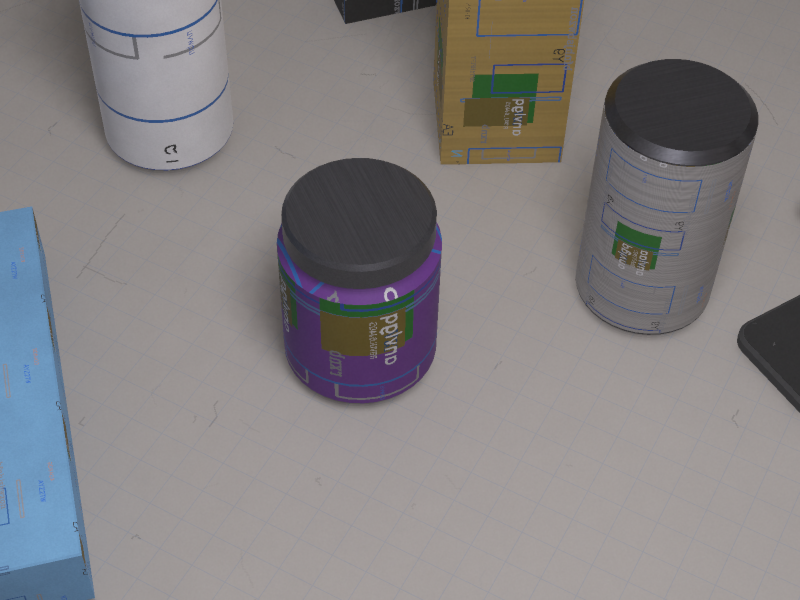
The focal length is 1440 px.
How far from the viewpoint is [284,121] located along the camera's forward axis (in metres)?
0.782

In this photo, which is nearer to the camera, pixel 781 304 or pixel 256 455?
pixel 256 455

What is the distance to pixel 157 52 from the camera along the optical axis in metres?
0.688

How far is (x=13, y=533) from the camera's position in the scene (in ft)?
1.886

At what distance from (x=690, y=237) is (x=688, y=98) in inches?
2.41

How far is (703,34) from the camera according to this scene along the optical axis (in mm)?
834

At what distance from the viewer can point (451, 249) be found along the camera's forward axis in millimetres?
725

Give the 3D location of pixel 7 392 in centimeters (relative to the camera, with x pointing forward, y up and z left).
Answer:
(61.9, -4.0, 16.9)

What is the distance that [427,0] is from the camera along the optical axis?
2.758ft

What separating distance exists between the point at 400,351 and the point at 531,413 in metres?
0.072

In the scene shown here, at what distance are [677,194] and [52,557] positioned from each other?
0.297m

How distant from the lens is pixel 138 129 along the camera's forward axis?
72.8 centimetres

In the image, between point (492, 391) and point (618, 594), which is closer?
point (618, 594)

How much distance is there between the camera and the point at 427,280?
0.613 m

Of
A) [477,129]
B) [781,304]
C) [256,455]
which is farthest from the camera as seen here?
[477,129]

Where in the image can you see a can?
(663, 193)

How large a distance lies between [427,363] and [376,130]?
0.555 feet

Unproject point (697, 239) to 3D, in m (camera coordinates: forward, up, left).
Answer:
(0.637, 0.027, -0.132)
